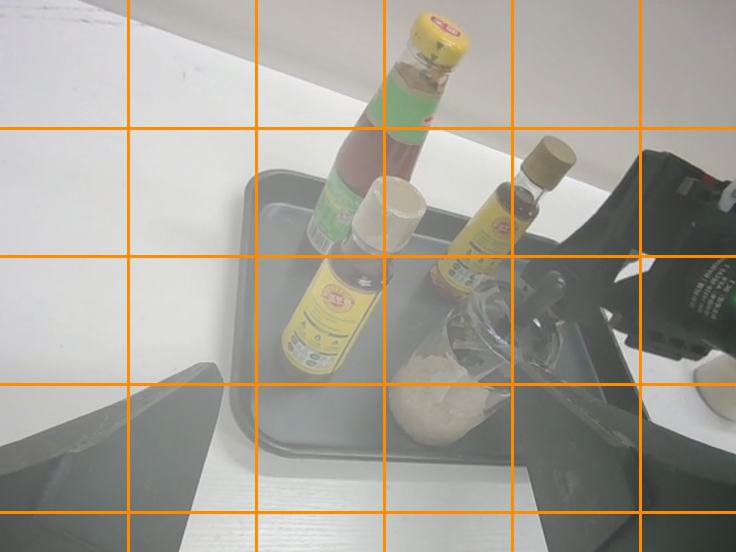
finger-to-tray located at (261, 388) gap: 19 cm
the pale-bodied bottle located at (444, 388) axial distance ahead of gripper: 8 cm
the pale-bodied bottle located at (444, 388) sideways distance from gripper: Right 4 cm
